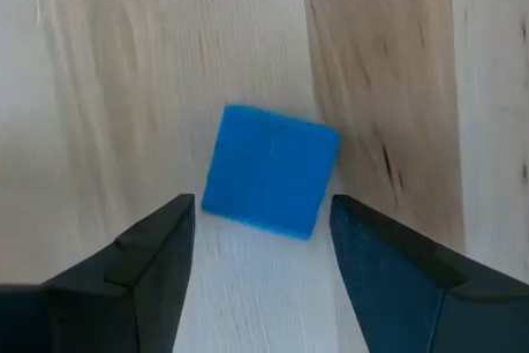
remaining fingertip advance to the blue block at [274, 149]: 0.6cm.
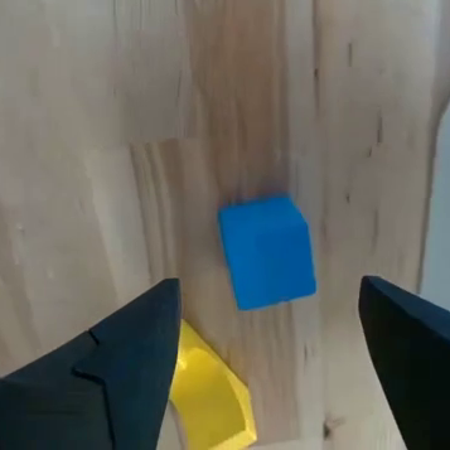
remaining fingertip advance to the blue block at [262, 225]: 3.9cm.
